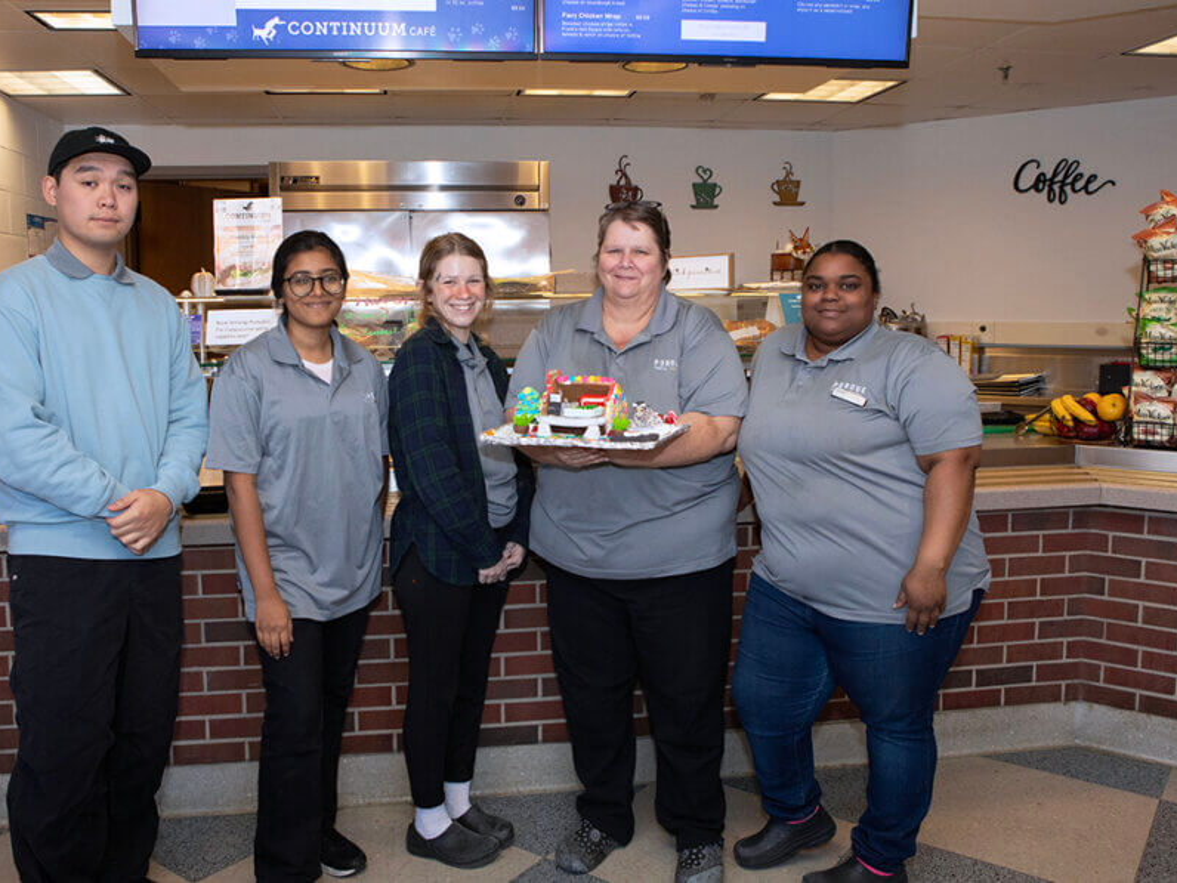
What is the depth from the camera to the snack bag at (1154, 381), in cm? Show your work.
Edges: (1130, 383), (1172, 383)
Real span across the view ~ 13.4 cm
Span in the image = 1172 - 1130 = 42 px
Focal length ~ 980 px
Distance from the camera = focal length * real span / span in the image = 980 * 13.4 / 42 = 312.7 cm
